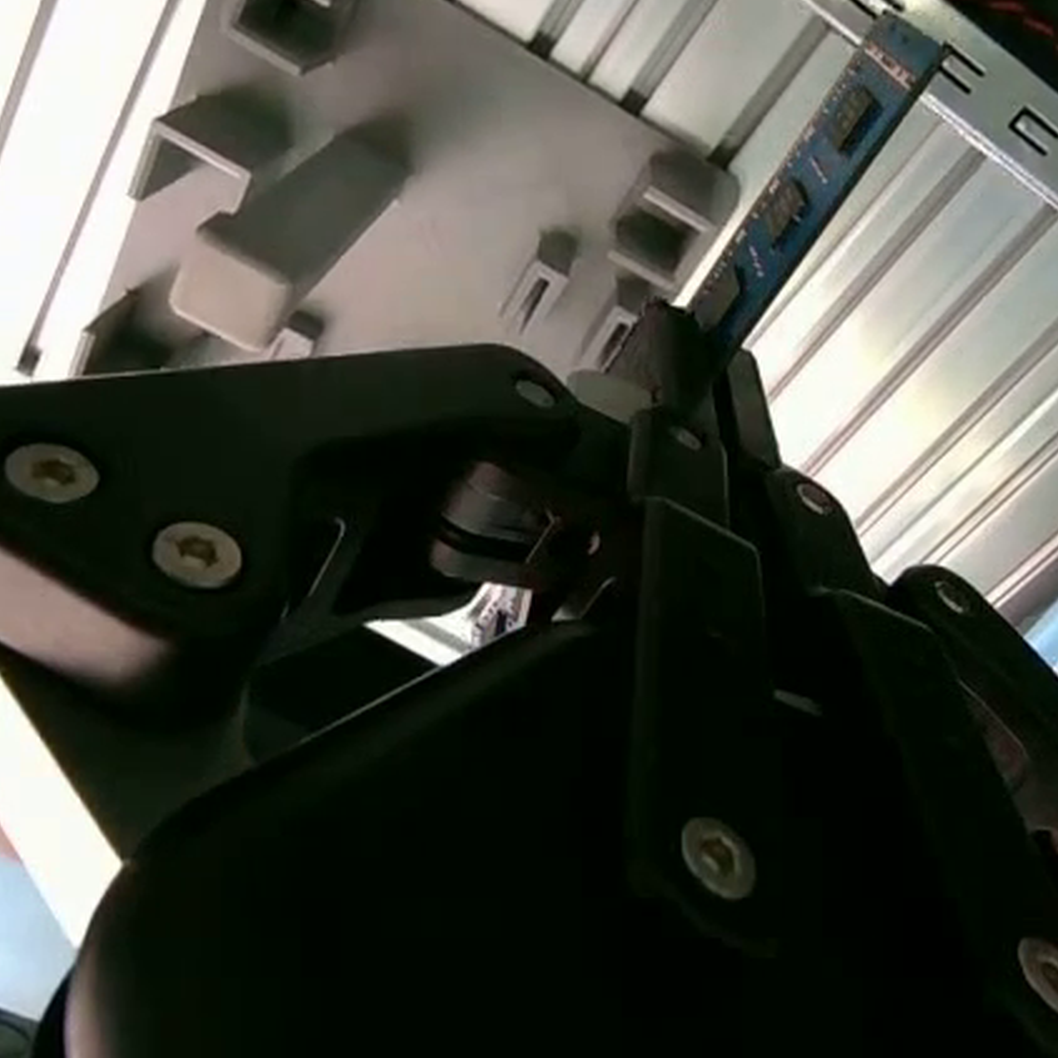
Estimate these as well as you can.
Measured in 3D, the distance from the ram at (811, 184) to the tray at (374, 131) is 27 cm.
A ruler laid along the ram would read about 5 cm.
The camera is separated from the ram by 15 cm.
